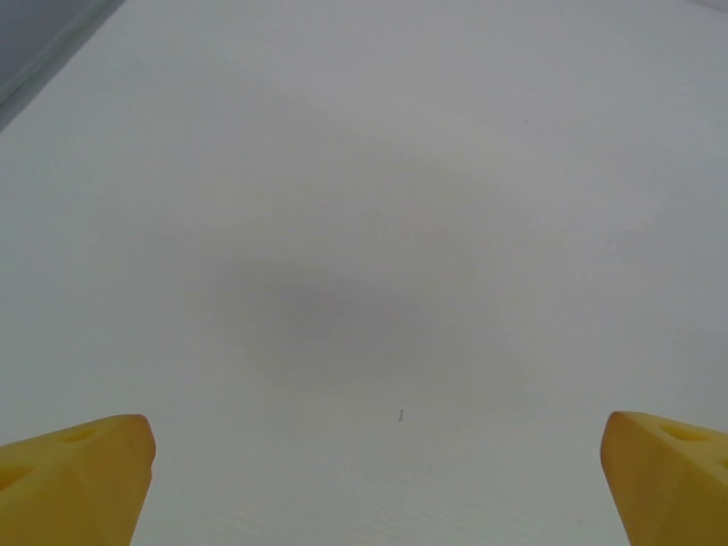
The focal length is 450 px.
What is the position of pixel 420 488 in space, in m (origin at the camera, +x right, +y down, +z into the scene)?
(0.029, 0.103, 0.213)

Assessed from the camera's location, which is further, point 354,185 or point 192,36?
point 192,36

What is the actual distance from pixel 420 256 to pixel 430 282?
0.018m

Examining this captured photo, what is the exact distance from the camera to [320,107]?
306 millimetres

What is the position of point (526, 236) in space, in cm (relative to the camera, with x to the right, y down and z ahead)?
(10.5, -2.3, 28.2)

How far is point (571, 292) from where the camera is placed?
268 millimetres

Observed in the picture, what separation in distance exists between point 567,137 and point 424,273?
0.532 feet

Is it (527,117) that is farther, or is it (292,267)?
(527,117)

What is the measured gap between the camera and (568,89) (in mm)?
344

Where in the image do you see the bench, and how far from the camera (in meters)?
(342, 171), 0.285 meters

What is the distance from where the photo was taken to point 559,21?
0.379 m

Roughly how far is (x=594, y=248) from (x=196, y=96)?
280 mm

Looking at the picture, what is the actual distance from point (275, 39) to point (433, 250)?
201 millimetres

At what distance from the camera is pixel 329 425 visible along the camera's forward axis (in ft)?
0.721

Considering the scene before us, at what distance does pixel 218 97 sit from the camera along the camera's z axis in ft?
0.979

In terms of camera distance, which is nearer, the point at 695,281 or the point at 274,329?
the point at 274,329

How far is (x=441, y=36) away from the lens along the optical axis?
13.86 inches

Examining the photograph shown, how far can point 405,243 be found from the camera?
26.8 centimetres
